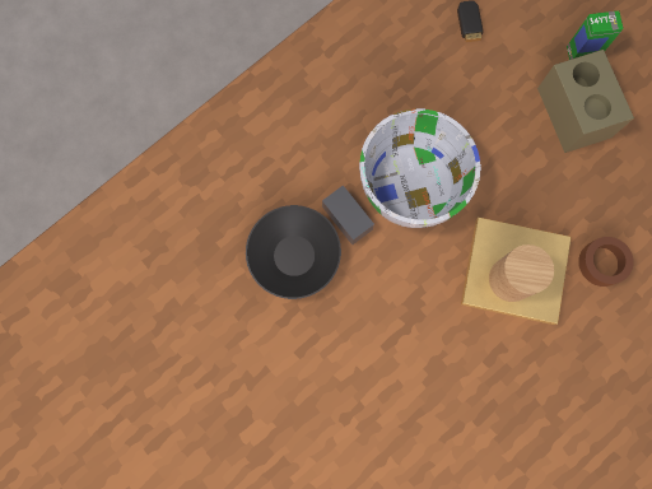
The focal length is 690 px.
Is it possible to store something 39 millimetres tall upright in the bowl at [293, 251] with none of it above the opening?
no

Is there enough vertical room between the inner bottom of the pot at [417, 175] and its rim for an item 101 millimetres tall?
no

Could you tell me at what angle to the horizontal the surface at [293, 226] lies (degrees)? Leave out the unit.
41

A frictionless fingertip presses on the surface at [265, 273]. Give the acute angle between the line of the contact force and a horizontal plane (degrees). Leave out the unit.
48

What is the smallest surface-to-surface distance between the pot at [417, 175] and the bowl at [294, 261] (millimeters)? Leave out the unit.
43

